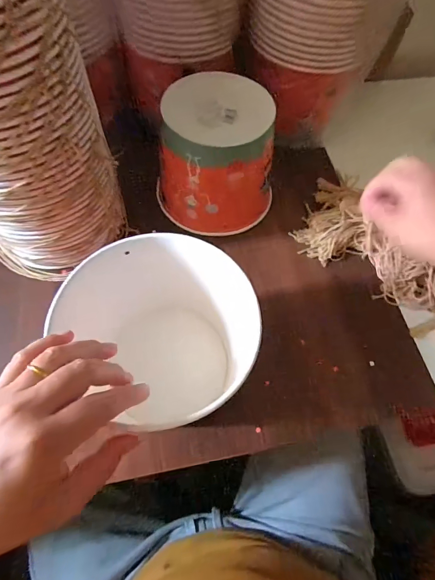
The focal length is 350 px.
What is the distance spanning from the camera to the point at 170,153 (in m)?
0.407

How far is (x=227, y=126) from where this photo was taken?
1.290 ft

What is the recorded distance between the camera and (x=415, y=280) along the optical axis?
1.400ft

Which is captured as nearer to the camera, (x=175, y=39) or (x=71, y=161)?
(x=71, y=161)

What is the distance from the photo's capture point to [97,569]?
45.0 cm

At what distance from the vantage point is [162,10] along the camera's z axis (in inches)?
15.48

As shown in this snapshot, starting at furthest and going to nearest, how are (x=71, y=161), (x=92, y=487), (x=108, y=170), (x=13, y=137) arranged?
(x=108, y=170) → (x=71, y=161) → (x=13, y=137) → (x=92, y=487)

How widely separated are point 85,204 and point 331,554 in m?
0.502

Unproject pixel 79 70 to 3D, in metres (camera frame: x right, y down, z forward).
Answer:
(-0.120, -0.191, 0.302)

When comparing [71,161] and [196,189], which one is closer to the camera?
[71,161]

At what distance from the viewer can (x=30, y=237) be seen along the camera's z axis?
385 mm

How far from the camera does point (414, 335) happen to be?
0.422 meters

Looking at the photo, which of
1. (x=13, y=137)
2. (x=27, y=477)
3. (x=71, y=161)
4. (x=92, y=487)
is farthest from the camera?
(x=71, y=161)

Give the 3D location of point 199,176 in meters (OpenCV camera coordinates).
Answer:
(-0.021, -0.131, 0.401)

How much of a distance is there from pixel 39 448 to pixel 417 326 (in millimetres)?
416

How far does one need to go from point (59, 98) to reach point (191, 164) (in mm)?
150

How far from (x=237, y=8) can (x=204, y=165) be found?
0.184 m

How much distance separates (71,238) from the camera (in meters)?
0.394

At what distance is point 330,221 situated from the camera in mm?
468

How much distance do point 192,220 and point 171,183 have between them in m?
0.053

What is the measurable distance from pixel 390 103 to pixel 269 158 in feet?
1.374

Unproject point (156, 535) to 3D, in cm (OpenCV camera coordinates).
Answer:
(-8.3, 33.7, 47.6)
